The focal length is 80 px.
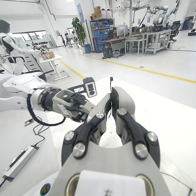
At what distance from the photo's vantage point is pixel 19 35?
531.1 cm

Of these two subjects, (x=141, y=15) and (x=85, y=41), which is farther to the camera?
(x=85, y=41)

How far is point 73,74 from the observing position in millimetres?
2913

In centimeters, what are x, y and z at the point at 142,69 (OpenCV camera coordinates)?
(133.6, -84.1, 221.6)

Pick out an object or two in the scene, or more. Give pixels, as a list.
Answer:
- black zip tie (111, 79)
- clear plastic bag (180, 178)

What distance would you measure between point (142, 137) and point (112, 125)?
1.169ft

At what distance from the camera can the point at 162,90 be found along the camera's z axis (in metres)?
1.441

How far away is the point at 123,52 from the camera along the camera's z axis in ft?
12.669

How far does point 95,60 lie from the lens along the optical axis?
12.398 feet

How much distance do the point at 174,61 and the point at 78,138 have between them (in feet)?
11.388

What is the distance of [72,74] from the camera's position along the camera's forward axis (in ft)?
9.409

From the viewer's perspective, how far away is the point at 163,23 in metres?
2.627

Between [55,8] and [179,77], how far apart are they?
7.784 m

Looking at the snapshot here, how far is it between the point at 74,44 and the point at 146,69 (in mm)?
5776

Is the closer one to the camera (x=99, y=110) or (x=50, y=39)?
(x=99, y=110)

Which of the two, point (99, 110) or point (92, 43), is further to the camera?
point (92, 43)

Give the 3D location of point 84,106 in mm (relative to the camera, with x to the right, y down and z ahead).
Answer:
(-26, 18, 193)

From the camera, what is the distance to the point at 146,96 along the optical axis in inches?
19.20
